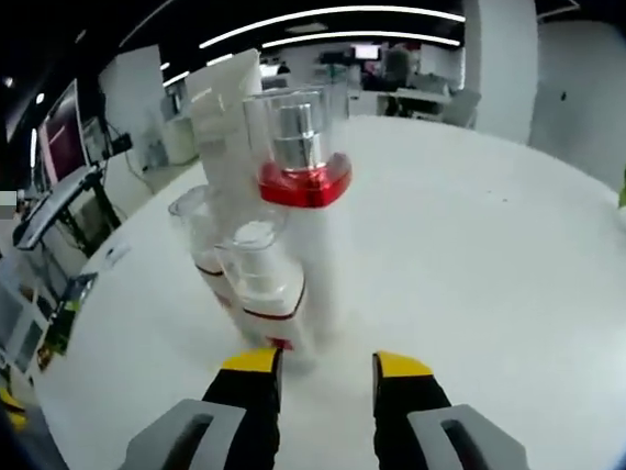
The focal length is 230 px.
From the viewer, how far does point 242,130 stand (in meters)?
0.096

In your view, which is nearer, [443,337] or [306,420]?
[306,420]

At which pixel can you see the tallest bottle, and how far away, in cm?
[309, 190], 8.9 cm

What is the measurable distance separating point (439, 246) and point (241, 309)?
21.4 cm

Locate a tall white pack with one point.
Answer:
[227,108]

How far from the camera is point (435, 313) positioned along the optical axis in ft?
0.565

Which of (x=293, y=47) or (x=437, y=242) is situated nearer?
(x=437, y=242)

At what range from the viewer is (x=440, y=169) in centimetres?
39.1

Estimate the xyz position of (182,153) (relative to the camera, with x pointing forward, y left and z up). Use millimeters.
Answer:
(2811, 1871, 1184)

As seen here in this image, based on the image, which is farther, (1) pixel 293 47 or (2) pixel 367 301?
(1) pixel 293 47

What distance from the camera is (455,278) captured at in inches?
7.77

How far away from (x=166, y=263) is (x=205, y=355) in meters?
0.156

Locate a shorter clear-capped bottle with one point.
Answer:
(261,282)

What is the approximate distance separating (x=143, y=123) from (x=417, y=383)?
4122 mm

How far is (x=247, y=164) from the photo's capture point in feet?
0.345

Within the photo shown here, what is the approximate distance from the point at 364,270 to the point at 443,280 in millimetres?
80

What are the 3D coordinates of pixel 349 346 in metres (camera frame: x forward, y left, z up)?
(0.163, -0.028, -0.086)

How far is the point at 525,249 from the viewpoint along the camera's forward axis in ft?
0.681

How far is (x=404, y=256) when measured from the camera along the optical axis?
229 millimetres

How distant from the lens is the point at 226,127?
0.097 metres
